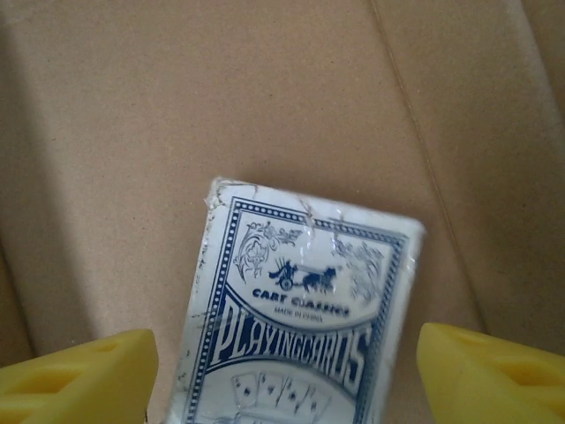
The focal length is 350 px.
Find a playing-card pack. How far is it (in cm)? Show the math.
Position in the image: (300, 291)
Endpoints: (190, 300), (398, 340)
Span in the image = √((398 - 190)² + (340 - 300)²) = 212 px
Real span ≈ 6.3 cm
Distance from the camera = focal length × real span / span in the image = 350 × 6.3 / 212 = 10.4 cm
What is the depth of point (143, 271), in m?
0.12
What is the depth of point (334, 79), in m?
0.14
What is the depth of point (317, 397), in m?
0.10
